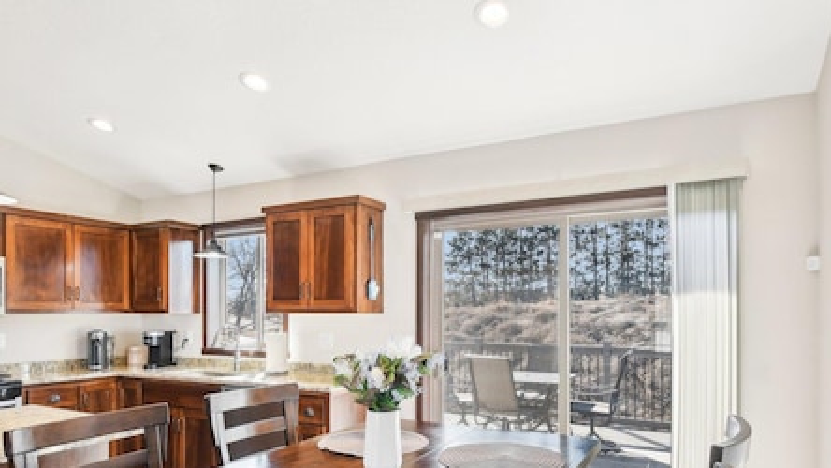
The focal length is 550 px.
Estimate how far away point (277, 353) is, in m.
4.258
